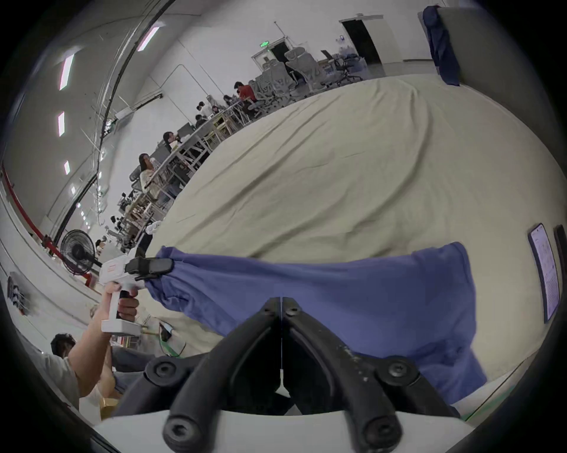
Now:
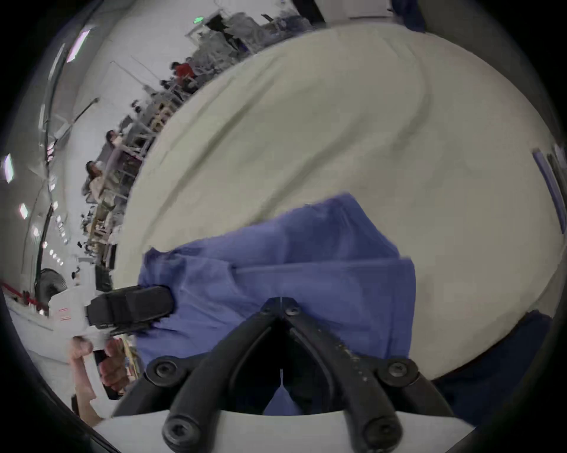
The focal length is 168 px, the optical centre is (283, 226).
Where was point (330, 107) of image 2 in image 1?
[322, 184]
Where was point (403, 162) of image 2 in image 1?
[347, 242]
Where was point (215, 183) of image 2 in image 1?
[236, 224]
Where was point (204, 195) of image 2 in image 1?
[227, 229]
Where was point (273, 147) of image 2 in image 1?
[275, 209]
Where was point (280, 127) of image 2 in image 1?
[285, 194]
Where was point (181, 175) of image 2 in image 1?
[217, 205]
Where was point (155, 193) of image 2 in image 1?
[196, 211]
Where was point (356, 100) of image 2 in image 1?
[343, 180]
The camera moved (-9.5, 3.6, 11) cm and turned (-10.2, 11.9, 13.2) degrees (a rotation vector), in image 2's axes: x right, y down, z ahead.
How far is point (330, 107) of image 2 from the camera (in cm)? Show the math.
Same point in image 1: (322, 184)
Lens distortion: too large to triangulate
Estimated depth ≈ 22.6 cm
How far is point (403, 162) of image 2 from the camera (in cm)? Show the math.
Same point in image 1: (347, 242)
Lens distortion: too large to triangulate
Estimated depth ≈ 15.2 cm
